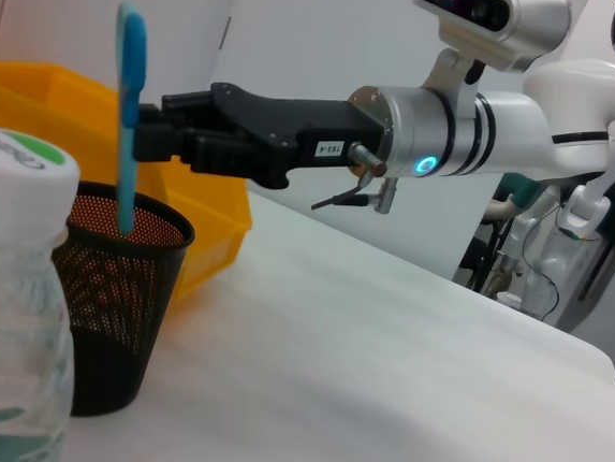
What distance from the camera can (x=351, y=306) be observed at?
0.628 metres

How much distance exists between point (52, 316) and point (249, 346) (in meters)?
0.324

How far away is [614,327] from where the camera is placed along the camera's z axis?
192.9 cm

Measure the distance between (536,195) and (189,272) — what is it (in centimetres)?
127.5

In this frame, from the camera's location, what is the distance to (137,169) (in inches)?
16.37

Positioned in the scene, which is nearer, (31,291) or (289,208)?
(31,291)

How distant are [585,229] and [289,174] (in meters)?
1.189

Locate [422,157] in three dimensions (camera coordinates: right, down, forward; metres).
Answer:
(0.067, -0.043, 0.384)

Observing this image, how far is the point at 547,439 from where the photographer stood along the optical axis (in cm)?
52.2

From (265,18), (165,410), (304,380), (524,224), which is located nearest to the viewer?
(165,410)

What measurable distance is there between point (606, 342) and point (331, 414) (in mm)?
1744

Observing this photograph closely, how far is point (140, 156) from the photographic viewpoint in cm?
32.5

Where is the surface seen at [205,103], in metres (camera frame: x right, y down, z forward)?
(-0.054, -0.067, 0.343)

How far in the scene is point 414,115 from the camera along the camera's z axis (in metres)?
0.375

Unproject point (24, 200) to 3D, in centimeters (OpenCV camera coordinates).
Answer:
(-6.2, -0.7, 14.2)

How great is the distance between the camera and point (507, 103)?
412 mm

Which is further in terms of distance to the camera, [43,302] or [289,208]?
[289,208]

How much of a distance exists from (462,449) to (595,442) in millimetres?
161

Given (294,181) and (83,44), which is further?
(294,181)

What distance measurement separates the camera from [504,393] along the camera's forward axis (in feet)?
1.873

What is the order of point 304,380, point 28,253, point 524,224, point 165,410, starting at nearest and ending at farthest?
point 28,253, point 165,410, point 304,380, point 524,224

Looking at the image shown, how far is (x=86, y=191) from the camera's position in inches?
14.68

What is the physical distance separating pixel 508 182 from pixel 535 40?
1.369 metres
